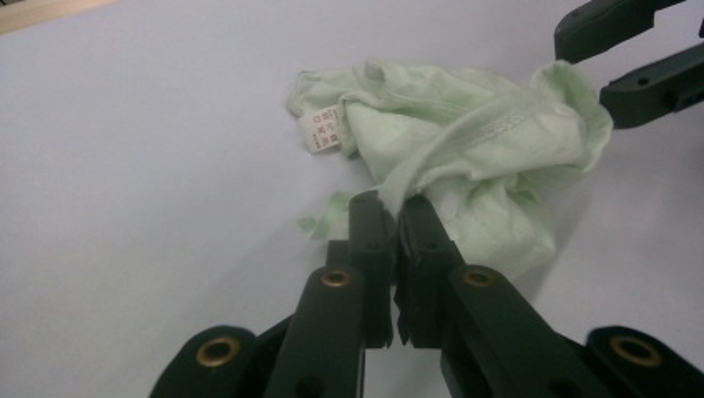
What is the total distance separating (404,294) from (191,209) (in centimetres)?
12.8

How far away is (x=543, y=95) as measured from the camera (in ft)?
0.39

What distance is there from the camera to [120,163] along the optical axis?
18.9 centimetres

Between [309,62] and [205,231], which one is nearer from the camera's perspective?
[205,231]

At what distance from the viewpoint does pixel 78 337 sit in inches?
5.42

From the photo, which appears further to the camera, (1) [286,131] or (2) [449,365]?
(1) [286,131]

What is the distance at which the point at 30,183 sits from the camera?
0.18 metres

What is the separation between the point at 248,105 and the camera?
218 mm

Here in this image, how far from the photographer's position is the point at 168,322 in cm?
14.2

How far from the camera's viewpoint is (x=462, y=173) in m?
0.11

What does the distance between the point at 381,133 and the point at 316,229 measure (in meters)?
0.05

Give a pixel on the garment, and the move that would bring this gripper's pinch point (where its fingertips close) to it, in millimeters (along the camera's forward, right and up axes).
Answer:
[465, 150], offset (0, 26, 23)

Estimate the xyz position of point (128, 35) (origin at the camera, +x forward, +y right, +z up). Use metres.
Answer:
(0.260, -0.163, 0.119)

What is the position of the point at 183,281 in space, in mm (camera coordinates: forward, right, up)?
(152, -72, -35)

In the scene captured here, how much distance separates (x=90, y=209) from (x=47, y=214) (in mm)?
19

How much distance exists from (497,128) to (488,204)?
2.6 cm

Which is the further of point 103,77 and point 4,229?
point 103,77

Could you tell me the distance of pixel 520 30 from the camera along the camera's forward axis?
0.28 metres
